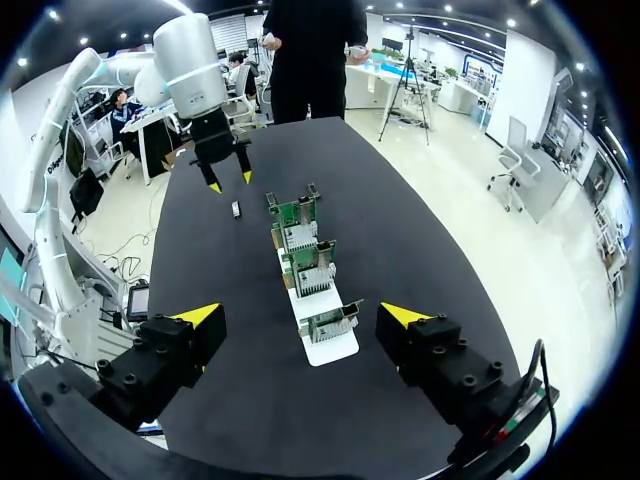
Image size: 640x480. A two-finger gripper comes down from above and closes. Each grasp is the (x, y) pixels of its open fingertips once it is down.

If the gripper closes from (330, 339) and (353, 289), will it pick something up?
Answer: Yes

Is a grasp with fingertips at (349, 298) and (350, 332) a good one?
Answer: Yes

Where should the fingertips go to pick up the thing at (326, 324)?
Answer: [[339, 295], [340, 339]]

